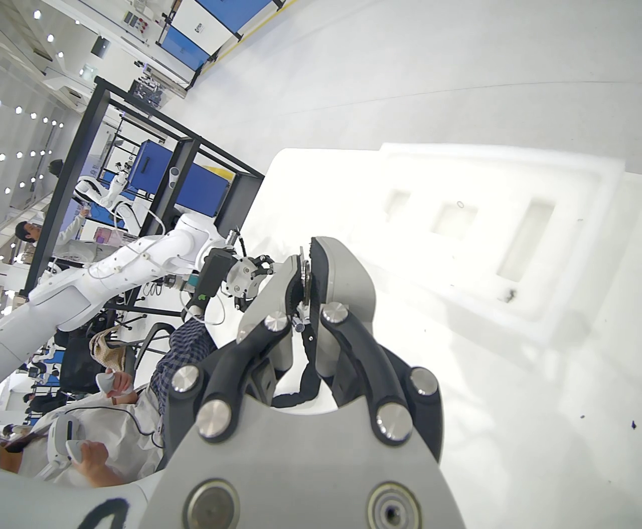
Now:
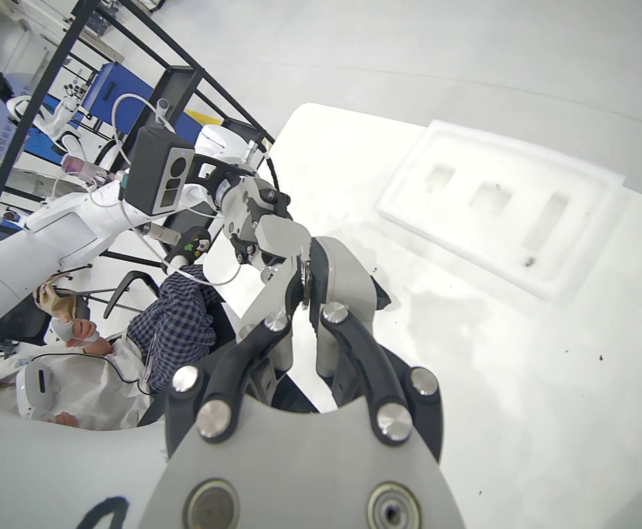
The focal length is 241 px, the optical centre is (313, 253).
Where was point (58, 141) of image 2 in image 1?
[113, 210]
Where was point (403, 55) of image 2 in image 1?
[396, 80]
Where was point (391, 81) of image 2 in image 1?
[388, 107]
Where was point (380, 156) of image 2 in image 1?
[345, 189]
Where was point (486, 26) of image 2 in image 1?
[476, 30]
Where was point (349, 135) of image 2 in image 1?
[317, 173]
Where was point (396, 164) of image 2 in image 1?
[360, 195]
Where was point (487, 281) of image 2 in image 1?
[466, 321]
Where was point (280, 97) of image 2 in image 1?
[290, 143]
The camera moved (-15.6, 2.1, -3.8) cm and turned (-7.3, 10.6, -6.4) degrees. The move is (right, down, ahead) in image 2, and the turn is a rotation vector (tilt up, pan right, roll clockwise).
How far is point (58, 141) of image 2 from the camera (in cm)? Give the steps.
In image 1: (113, 210)
Lens distortion: too large to triangulate
Depth ≈ 207.9 cm
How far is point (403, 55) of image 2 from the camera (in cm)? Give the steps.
In image 1: (396, 80)
Lens distortion: too large to triangulate
Depth ≈ 127.0 cm
